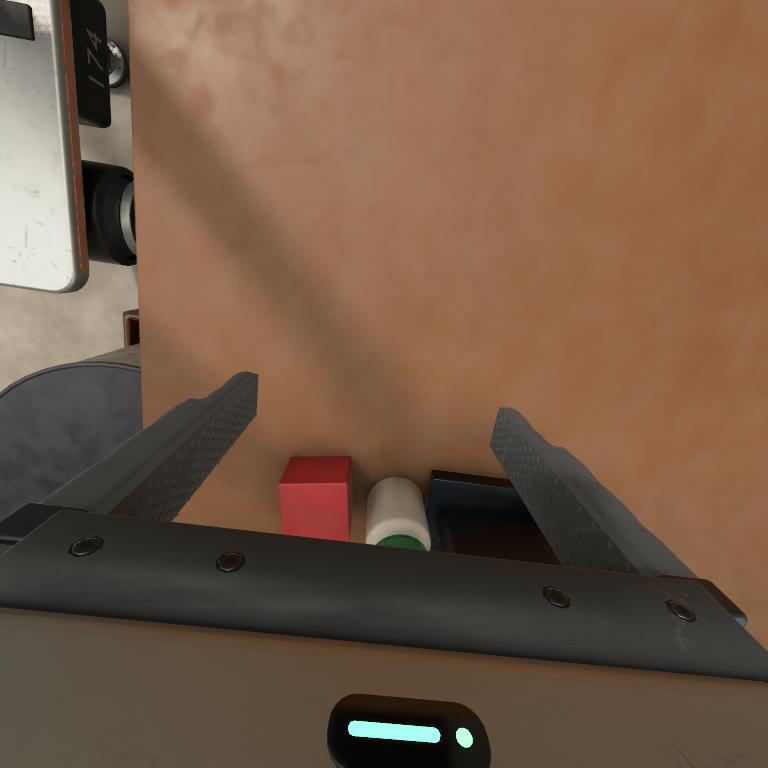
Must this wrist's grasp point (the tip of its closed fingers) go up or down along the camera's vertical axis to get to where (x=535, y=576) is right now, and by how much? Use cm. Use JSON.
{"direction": "down", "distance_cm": 2.3}

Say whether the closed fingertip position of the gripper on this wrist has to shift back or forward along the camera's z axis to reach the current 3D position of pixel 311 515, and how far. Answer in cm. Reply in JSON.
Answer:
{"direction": "forward", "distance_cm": 12.8}

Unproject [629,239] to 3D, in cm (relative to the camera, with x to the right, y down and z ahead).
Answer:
(20.5, -12.0, 31.9)

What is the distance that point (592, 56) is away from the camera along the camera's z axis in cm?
28.1

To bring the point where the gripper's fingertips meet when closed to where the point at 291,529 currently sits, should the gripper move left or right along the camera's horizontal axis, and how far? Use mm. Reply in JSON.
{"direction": "left", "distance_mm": 79}

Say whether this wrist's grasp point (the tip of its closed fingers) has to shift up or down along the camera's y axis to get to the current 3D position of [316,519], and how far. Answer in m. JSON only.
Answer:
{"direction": "down", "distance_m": 0.105}

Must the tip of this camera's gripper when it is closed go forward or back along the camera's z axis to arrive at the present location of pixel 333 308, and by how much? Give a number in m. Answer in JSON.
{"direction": "forward", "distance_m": 0.125}

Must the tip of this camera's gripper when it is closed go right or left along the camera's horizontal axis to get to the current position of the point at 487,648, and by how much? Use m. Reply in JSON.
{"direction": "right", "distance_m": 0.019}

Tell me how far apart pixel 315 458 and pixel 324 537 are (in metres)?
0.072

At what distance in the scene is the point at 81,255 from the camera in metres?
0.443

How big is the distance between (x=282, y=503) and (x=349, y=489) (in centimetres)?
5.9

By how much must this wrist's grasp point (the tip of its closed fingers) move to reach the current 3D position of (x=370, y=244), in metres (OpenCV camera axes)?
(-0.008, -0.130, 0.110)

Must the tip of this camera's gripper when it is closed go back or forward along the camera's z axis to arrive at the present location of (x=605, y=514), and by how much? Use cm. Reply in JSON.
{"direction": "back", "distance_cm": 8.9}

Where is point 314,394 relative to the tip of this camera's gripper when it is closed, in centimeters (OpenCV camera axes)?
(-6.1, -0.5, 14.8)

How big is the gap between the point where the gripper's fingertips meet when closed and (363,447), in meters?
0.172

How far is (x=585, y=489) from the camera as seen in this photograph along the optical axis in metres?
0.131

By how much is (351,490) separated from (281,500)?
69 mm

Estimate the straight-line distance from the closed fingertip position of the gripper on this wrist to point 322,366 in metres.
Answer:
0.153

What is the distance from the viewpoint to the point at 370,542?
31.8 centimetres

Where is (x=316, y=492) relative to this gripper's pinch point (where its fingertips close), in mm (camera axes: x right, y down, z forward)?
(-55, 79, 122)
